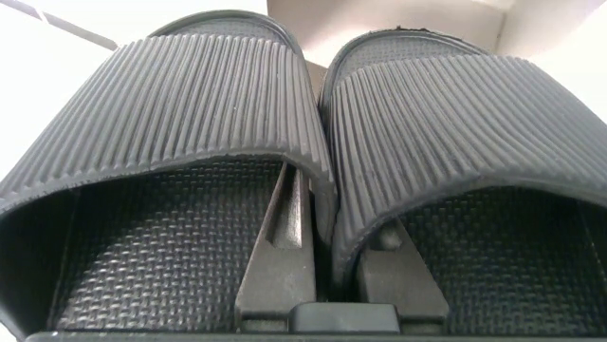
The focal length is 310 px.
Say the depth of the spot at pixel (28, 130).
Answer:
106.2 cm
